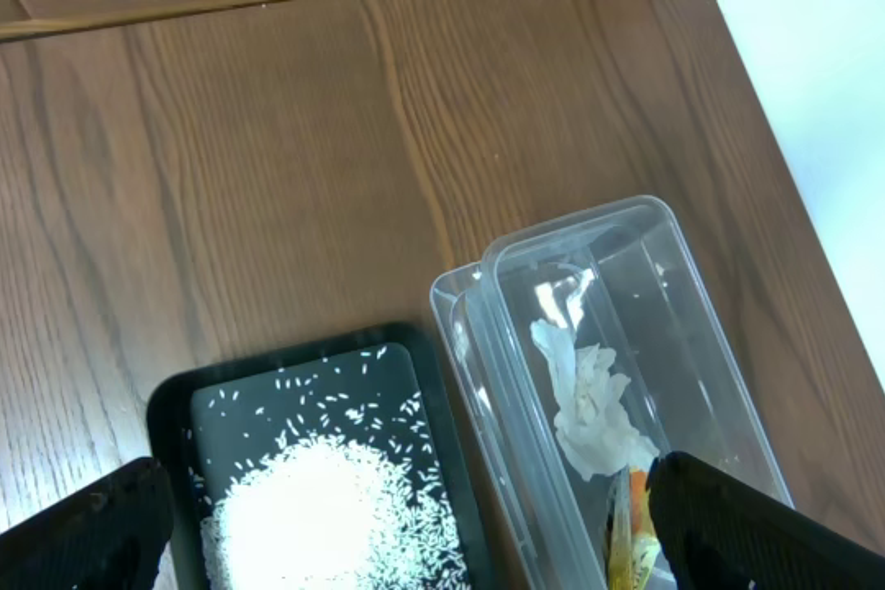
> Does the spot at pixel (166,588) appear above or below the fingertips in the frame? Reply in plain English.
The spot at pixel (166,588) appears below the fingertips in the frame.
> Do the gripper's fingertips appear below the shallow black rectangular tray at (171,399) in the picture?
Yes.
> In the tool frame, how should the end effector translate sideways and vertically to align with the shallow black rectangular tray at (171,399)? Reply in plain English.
To center the shallow black rectangular tray at (171,399) on the tool axis, the gripper moves 16.0 cm left and 15.0 cm down.
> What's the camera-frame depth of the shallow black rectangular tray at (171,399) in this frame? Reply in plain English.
36.2 cm from the camera.
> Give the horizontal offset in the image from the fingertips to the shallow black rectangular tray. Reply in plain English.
16.0 cm left to line up with the shallow black rectangular tray.
